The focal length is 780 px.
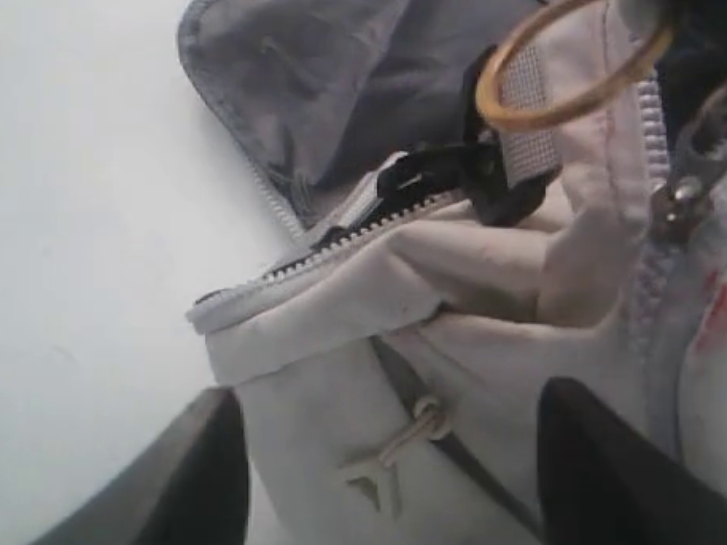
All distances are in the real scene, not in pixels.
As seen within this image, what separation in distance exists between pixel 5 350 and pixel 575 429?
0.305 metres

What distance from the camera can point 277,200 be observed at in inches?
14.47

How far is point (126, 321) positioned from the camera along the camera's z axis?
34.8cm

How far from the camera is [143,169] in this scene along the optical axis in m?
0.378

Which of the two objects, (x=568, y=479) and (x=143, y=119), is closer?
(x=568, y=479)

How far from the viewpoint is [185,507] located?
3.55 inches

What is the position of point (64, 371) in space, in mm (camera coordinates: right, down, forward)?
(-128, 42, 341)

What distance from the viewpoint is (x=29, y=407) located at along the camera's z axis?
13.20 inches

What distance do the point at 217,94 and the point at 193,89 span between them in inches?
0.74

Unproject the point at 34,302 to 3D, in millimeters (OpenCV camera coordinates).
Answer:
(-146, 13, 353)

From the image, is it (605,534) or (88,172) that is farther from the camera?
(88,172)

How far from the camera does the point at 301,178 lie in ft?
1.205

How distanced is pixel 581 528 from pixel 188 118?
13.01 inches

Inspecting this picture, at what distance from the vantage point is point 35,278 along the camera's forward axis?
1.172 ft

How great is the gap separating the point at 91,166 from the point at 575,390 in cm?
32.1

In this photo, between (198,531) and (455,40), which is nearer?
(198,531)

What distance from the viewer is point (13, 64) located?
15.79 inches

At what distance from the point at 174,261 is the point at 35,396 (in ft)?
0.265

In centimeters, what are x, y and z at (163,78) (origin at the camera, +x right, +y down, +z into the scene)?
(-10.2, -9.9, 39.9)

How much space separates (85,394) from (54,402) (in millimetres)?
13

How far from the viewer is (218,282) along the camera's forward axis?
0.356 metres
